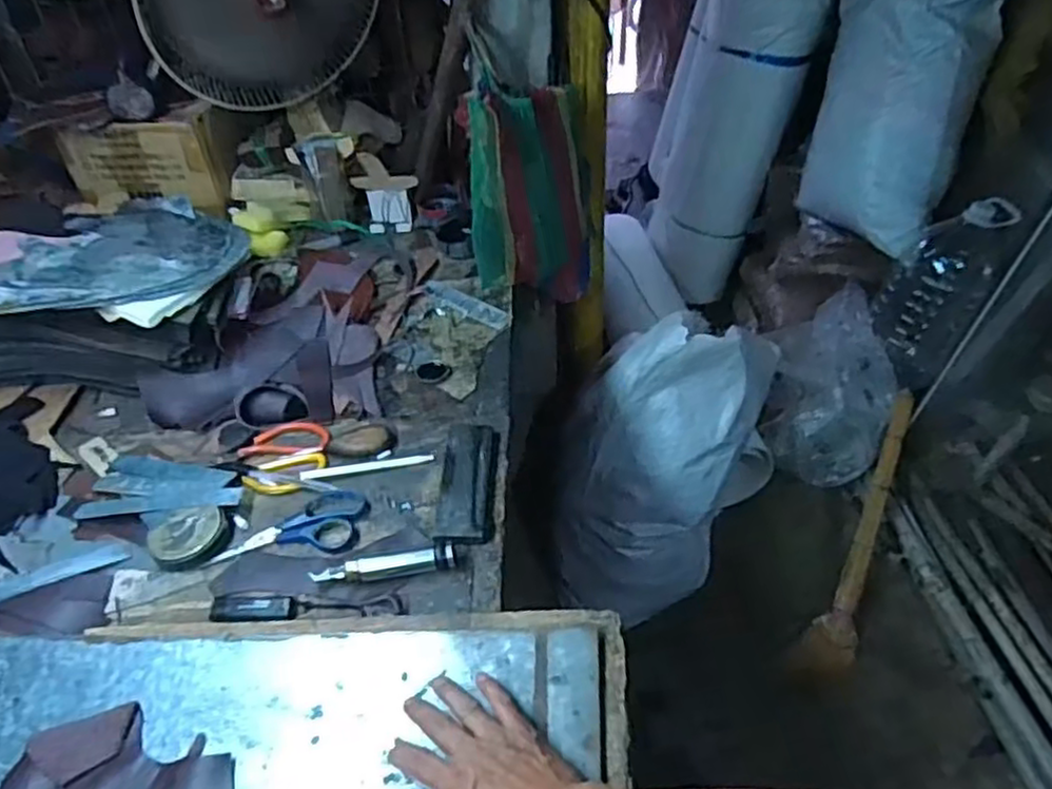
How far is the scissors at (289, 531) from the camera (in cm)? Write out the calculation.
Edges: (212, 558), (352, 547)
Actual size across the line of sight ~ 14.6 cm
Apparent size = sqrt((352 - 212)**2 + (558 - 547)**2) = 140 px
Focal length ~ 740 px
Distance = focal length * actual size / apparent size = 740 * 14.6 / 140 = 77.2 cm
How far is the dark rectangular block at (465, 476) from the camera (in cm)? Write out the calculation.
Edges: (478, 424), (462, 543)
Actual size across the line of sight ~ 12.7 cm
Apparent size = sqrt((478 - 462)**2 + (543 - 424)**2) = 120 px
Distance = focal length * actual size / apparent size = 740 * 12.7 / 120 = 78.3 cm
